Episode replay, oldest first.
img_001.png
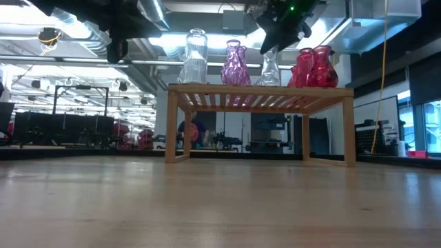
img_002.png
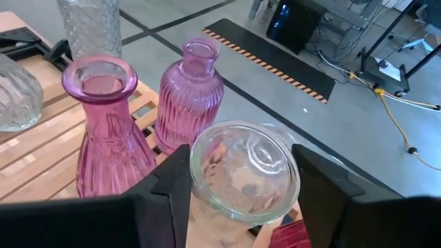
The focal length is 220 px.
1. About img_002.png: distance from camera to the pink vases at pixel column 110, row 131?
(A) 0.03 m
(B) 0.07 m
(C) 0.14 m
C
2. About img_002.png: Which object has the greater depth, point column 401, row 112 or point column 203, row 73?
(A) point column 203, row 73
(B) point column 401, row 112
B
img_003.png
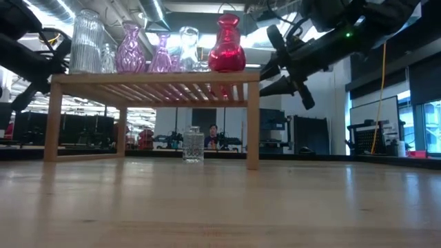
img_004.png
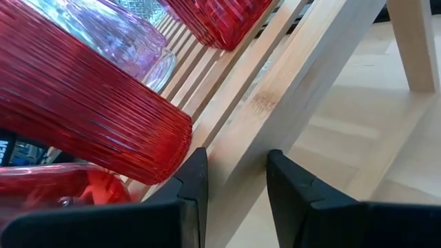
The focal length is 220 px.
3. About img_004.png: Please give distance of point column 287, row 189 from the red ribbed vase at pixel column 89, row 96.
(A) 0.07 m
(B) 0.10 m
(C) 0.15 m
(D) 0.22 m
B
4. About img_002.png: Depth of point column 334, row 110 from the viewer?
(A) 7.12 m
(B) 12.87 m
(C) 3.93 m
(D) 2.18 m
D
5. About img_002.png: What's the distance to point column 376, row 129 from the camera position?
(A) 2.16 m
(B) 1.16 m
A
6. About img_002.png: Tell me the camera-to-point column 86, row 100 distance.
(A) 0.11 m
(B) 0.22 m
A
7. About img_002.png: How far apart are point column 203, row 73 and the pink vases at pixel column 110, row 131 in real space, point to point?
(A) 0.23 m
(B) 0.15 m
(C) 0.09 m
C
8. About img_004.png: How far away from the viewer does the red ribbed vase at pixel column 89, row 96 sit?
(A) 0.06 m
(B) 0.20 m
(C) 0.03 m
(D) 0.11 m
D
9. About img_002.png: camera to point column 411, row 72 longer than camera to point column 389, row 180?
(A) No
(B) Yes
B
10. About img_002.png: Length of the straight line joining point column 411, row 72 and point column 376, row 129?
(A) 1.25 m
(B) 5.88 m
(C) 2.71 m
A
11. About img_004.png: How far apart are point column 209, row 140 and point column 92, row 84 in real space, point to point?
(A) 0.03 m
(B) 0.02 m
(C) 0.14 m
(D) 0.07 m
D
